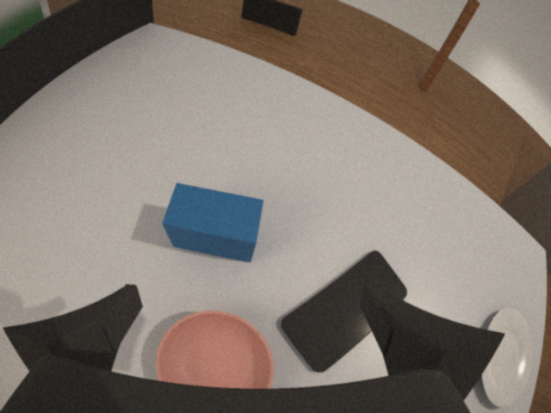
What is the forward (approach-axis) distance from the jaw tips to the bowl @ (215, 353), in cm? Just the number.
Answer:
9.2
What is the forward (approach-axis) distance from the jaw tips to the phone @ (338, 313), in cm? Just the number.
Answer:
13.0
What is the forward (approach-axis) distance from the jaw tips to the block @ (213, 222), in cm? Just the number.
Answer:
13.5
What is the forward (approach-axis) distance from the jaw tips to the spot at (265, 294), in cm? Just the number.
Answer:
14.5
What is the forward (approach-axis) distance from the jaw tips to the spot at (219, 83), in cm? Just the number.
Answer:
37.9
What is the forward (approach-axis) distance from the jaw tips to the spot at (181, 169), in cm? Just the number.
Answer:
24.2
